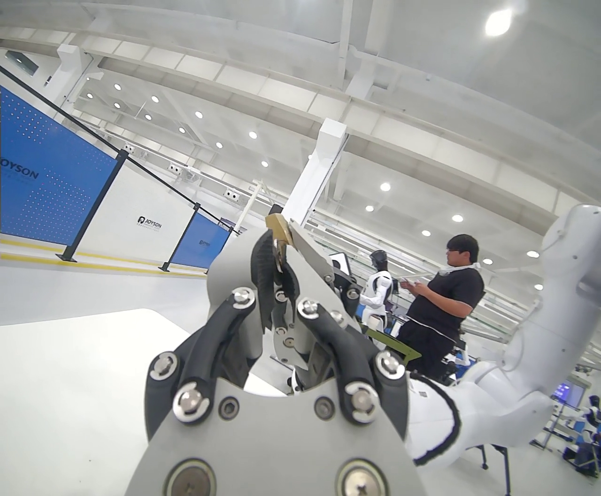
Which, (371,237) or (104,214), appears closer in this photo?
(104,214)

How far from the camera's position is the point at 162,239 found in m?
3.117

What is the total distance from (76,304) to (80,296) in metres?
0.151

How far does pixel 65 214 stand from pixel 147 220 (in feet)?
2.998

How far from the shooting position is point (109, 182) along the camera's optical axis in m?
2.069

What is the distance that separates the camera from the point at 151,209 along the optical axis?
269.9cm

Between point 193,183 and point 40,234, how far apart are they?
16.722 feet

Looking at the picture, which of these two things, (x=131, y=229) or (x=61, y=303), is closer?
(x=61, y=303)

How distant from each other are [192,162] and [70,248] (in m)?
5.075

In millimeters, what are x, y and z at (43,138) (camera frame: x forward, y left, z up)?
(1453, 1722, 802)

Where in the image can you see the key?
[276, 231]

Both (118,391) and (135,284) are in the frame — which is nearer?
(118,391)

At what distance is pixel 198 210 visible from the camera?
3.518 meters

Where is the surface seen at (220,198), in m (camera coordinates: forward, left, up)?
(6.516, 1.838, 1.503)

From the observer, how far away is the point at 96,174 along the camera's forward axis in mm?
1929

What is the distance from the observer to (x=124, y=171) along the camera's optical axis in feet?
7.119

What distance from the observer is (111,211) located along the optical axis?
223.4 centimetres

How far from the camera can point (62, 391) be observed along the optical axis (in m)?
0.270
